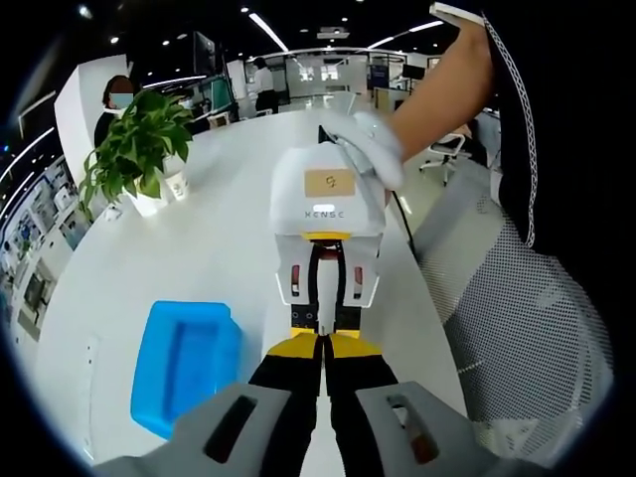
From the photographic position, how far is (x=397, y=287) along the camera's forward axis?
0.853ft

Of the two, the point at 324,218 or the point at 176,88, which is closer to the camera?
the point at 324,218

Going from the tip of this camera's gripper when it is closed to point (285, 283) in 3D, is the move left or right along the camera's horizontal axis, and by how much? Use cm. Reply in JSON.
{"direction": "left", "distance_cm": 3.4}

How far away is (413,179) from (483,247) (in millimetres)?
2017

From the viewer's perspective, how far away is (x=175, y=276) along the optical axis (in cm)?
29.6

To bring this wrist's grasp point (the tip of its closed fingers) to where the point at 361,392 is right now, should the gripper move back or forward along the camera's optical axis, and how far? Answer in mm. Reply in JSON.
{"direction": "back", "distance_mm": 61}

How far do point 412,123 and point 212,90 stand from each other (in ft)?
5.199

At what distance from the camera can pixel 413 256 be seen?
0.965ft

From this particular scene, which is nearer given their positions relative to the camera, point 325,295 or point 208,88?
point 325,295

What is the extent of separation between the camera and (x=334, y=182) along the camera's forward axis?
10.2 cm

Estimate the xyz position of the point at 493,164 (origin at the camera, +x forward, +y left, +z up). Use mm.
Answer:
(1604, -1874, 824)

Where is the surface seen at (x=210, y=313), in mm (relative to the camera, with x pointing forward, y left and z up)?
(205, 127, -84)

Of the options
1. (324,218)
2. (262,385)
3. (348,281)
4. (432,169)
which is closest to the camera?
(262,385)

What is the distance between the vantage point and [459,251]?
23.5 centimetres

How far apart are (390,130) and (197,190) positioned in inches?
23.33

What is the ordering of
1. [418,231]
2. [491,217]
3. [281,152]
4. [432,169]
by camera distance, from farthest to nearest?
1. [432,169]
2. [281,152]
3. [418,231]
4. [491,217]

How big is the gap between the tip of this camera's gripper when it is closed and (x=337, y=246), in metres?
0.079

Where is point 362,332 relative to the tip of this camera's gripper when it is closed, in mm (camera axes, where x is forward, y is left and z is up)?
(105, -43, -47)

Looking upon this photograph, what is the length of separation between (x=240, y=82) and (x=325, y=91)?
2386 millimetres

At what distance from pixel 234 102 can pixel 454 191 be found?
173.8 centimetres

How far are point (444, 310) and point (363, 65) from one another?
20.093ft

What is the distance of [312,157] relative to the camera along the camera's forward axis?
107 millimetres

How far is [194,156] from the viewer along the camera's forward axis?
813 millimetres

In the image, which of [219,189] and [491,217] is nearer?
[491,217]

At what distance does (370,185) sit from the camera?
117 millimetres

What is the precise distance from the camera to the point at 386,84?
13.660 feet

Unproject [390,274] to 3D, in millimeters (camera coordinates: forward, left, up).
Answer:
(276, -94, -48)
